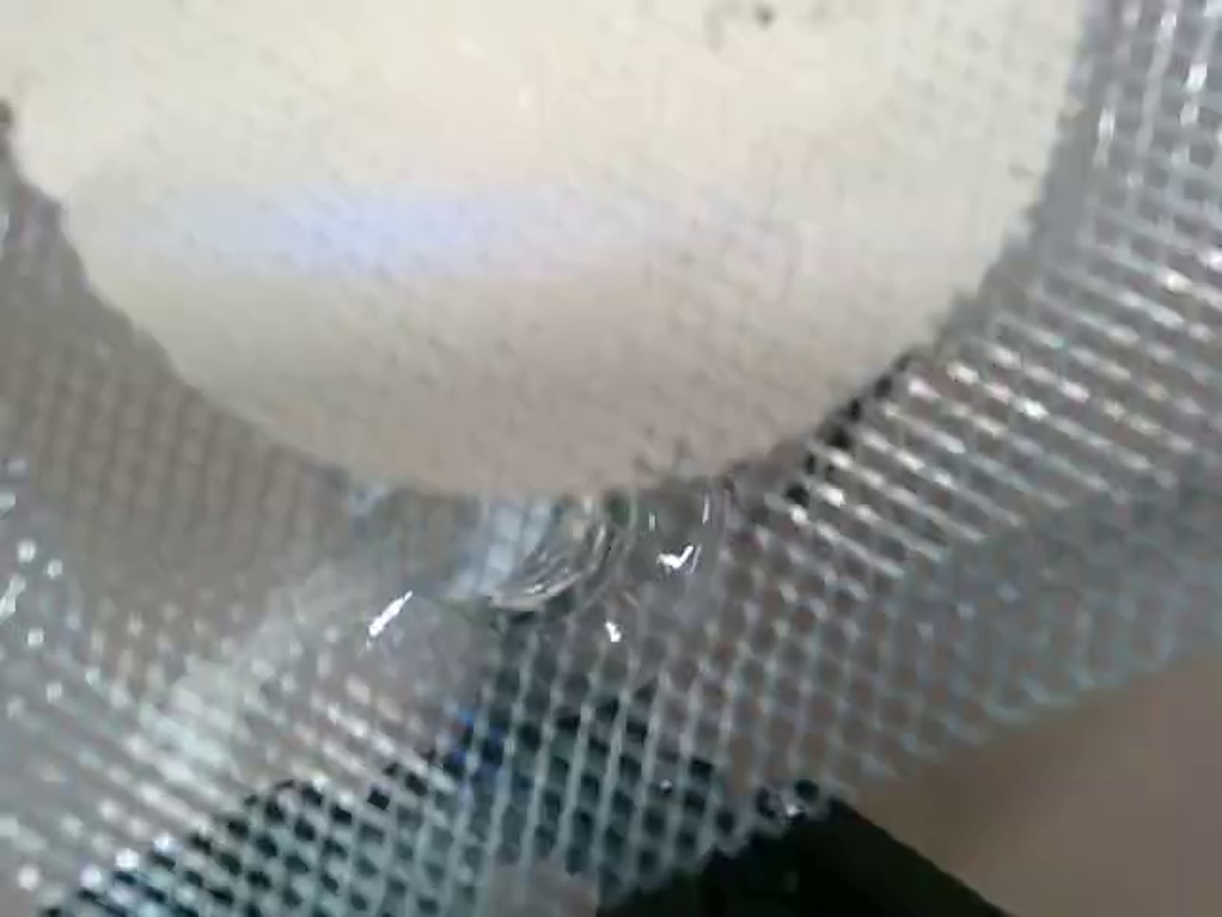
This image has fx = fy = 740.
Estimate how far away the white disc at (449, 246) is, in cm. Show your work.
Real size: about 6.9 cm
Opposite edges: (77, 246), (1001, 246)
Apparent size = 1001 - 77 = 924 px
Depth = focal length * real size / apparent size = 740 * 6.9 / 924 = 5.5 cm
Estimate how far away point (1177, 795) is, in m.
0.179
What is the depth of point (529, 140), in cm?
5.5
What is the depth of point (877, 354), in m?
0.053
